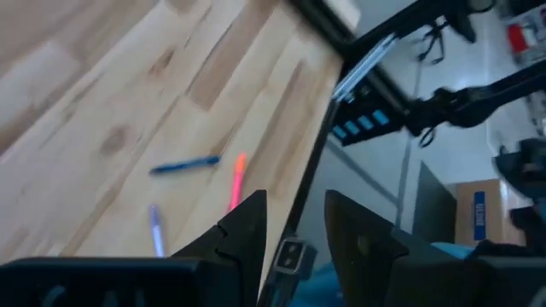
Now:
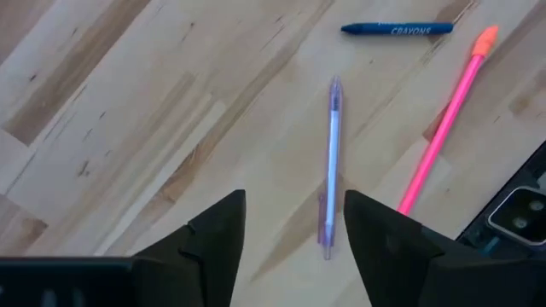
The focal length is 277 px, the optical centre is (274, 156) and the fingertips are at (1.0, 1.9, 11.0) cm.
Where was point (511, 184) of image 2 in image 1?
[283, 238]
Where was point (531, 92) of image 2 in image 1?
[274, 184]
